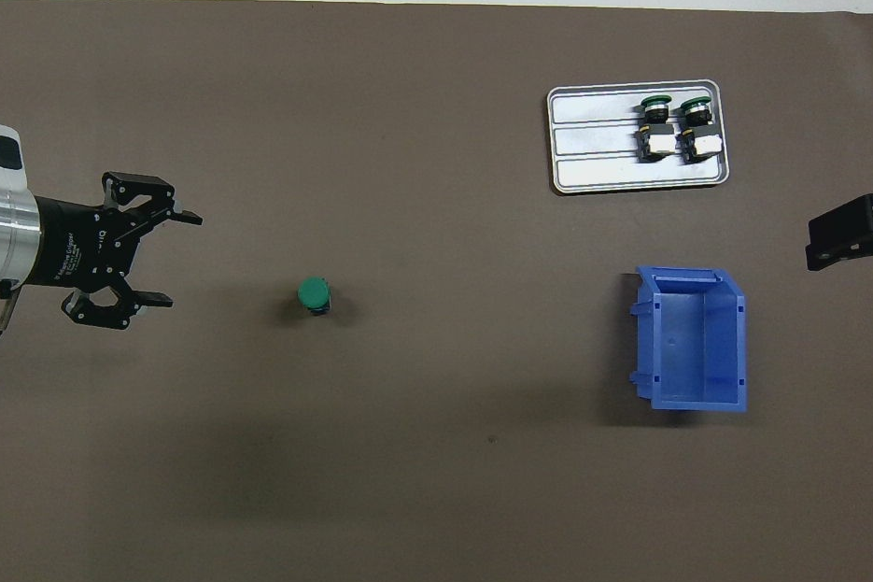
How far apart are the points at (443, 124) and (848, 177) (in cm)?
55.7
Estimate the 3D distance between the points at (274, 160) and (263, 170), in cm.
2.0
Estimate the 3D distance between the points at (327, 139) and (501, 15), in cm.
29.7
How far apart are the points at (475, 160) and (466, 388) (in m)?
0.31
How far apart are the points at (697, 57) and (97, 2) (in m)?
0.83
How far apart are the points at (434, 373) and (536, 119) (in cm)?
37.4
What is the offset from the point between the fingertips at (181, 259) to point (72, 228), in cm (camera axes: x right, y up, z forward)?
-4.9, 1.8, -13.4
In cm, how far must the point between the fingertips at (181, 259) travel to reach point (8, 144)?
19.4
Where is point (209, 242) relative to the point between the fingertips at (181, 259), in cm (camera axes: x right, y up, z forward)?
-2.2, 3.4, 19.4
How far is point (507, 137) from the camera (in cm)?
87.5
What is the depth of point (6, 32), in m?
0.88
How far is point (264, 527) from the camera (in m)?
0.82
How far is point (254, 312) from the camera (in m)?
0.85
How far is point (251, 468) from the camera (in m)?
0.84
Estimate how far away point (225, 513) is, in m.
0.83
